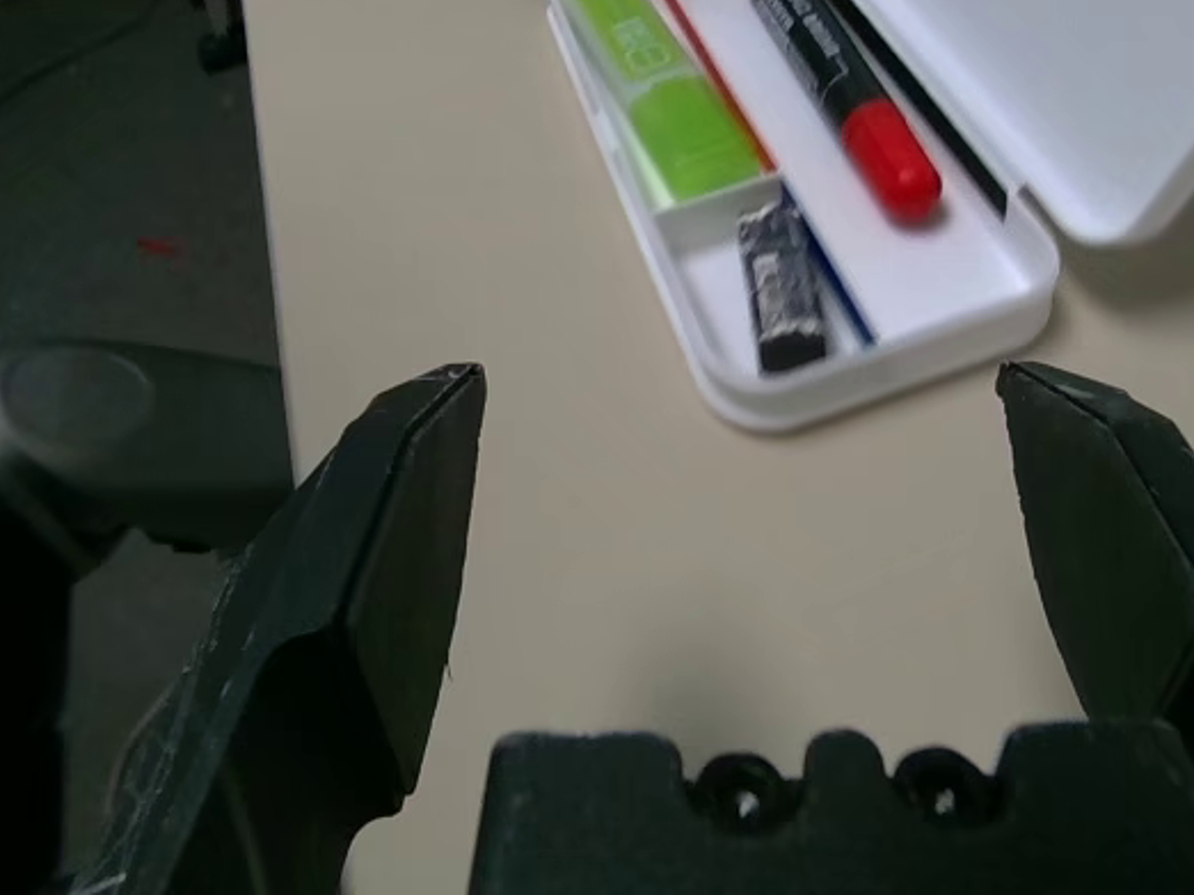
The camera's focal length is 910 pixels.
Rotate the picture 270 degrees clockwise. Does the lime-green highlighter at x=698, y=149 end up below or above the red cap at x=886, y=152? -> Below
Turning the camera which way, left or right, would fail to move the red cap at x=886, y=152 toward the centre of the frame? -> Left
